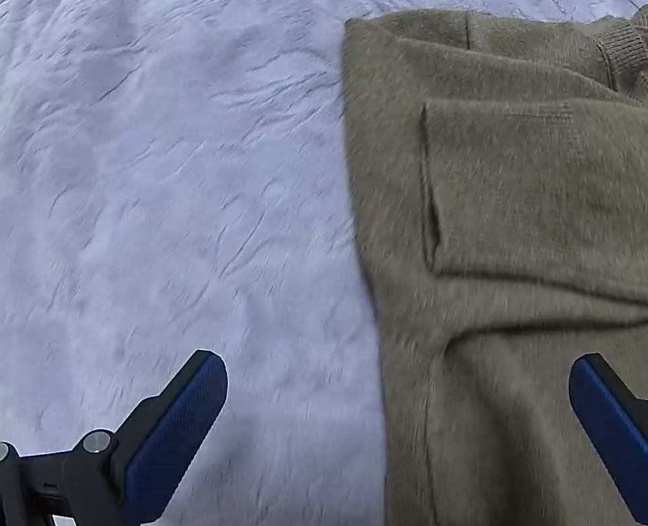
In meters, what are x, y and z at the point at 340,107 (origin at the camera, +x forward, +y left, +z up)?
(0.184, -0.006, 0.073)

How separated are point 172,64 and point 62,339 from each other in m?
0.15

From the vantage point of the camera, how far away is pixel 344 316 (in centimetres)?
16.7

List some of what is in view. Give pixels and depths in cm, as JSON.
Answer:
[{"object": "lilac bedspread", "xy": [159, 128], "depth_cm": 19.0}, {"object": "brown knit sweater", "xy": [606, 221], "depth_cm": 14.5}]

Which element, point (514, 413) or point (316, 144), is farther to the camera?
point (316, 144)

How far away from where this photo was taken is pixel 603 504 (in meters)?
0.13

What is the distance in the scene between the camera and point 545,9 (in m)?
0.19

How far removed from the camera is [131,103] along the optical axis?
0.639ft

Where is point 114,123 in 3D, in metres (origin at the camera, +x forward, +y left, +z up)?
(0.194, 0.117, 0.072)

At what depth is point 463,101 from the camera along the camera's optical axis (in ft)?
0.54

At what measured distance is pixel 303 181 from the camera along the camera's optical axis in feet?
0.58

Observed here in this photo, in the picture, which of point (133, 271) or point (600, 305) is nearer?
point (600, 305)

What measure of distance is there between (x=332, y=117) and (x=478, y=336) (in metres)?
0.12

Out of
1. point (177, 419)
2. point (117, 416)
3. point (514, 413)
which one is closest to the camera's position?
point (177, 419)

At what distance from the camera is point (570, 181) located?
15.2 cm

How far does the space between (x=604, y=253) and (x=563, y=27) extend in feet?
0.42

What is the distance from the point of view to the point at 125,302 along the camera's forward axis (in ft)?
0.58

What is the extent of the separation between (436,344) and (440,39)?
0.15 meters
